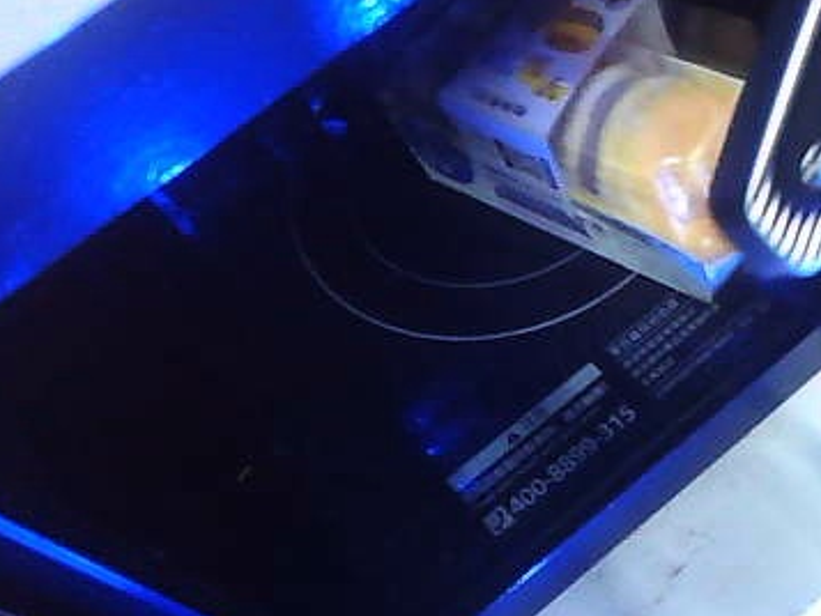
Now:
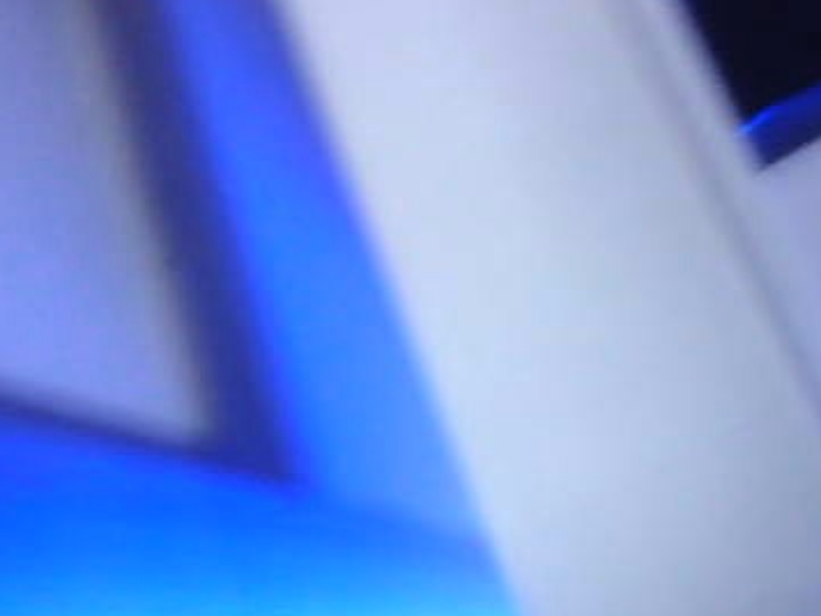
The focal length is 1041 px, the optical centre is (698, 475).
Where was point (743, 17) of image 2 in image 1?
[374, 579]
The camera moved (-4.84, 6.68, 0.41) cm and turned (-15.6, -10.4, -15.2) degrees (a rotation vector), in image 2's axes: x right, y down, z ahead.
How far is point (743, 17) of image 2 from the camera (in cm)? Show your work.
Same point in image 1: (374, 579)
Lens distortion: small
Corrected for the turn = (374, 579) rotated by (15.6, 10.4, 15.2) degrees = (589, 235)
Shift in y = 235 - 17 = 218 px
Pixels from centre = 235 - 475 = -240 px
Depth = (focal length · move down - pixels from centre · move ahead) / shift = (1041 · 6.68 - (-240) · 0.41) / 218 = (6953.88 - (-98.4)) / 218 = 7052.28 / 218 = 32.3 cm
